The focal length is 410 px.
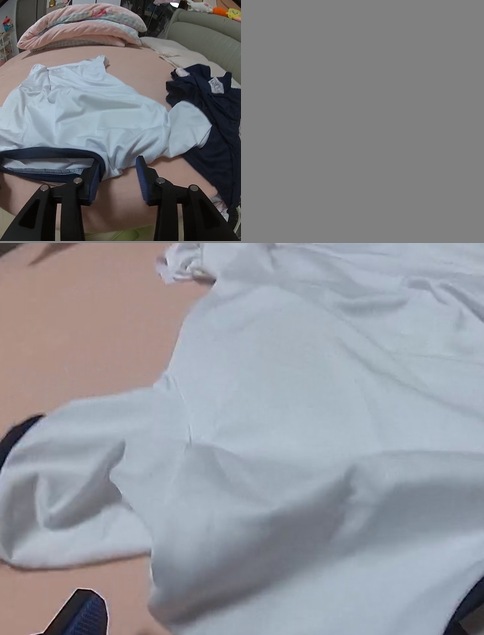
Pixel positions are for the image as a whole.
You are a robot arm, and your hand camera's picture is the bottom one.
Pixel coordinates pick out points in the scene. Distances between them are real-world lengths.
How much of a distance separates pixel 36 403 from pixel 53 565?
161mm

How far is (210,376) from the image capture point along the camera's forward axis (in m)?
0.18

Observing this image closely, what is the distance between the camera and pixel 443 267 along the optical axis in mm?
248

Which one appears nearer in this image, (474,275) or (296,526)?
(296,526)

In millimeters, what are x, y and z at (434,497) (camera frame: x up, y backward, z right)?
(-16, -105, 54)

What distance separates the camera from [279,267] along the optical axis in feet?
0.93

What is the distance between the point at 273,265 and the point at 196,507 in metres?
0.23

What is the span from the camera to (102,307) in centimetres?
38.3

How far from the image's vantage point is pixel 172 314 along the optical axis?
12.34 inches

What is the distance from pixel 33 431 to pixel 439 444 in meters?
0.18

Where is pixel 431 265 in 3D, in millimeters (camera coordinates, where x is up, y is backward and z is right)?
(128, -253, 134)

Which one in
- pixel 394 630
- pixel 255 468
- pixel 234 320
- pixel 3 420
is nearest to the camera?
pixel 394 630

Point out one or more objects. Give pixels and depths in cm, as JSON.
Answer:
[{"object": "pink bed sheet", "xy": [75, 327], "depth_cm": 36.9}]

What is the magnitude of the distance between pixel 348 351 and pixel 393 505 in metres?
0.09

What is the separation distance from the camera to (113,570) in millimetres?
152

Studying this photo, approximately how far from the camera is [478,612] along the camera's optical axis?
0.320 feet

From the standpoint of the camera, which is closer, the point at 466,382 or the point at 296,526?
the point at 296,526

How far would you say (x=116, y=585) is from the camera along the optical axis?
146 mm
